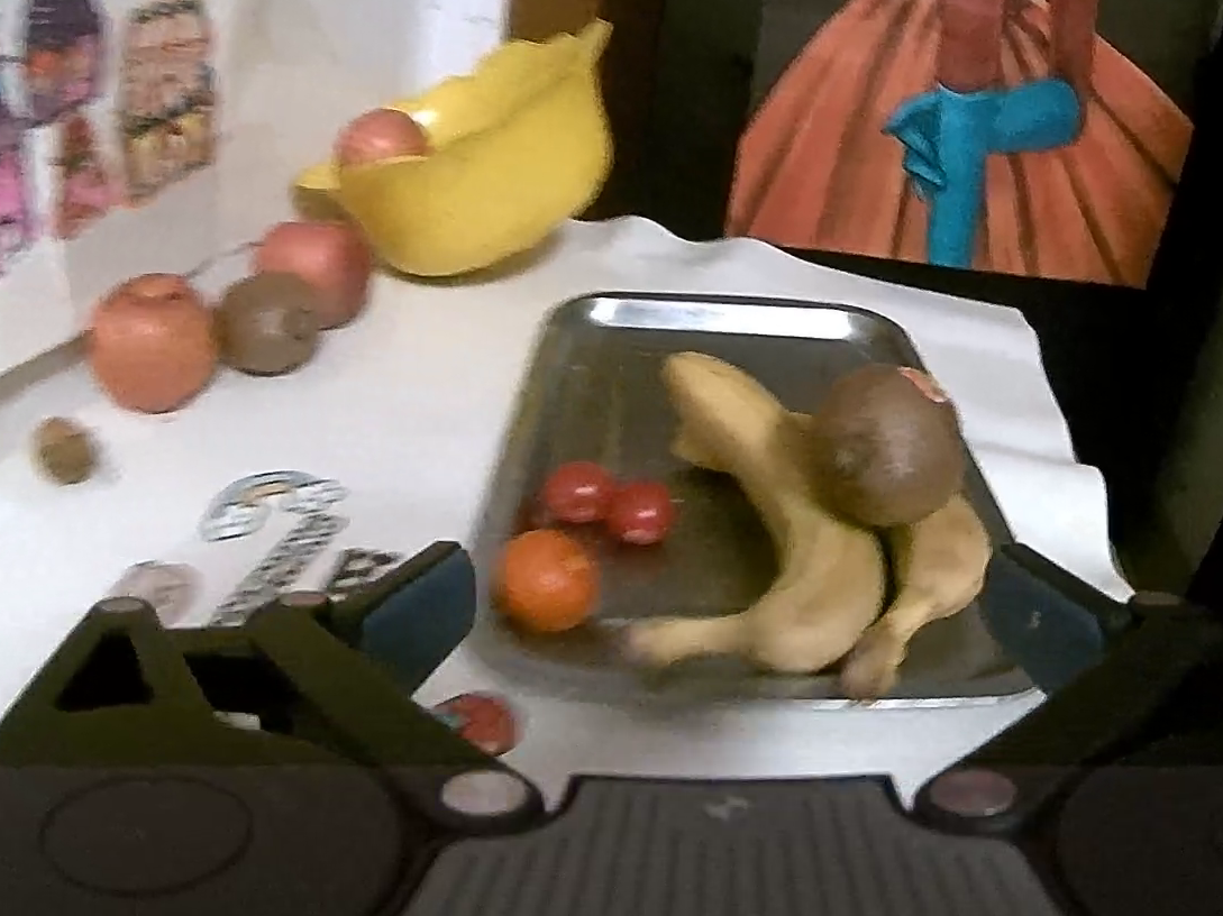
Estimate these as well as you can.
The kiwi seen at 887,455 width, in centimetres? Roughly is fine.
5 centimetres

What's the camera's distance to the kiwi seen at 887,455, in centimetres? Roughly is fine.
26 centimetres

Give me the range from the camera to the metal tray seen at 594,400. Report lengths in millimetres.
404 millimetres

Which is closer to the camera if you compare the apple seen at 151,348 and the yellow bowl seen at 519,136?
the apple

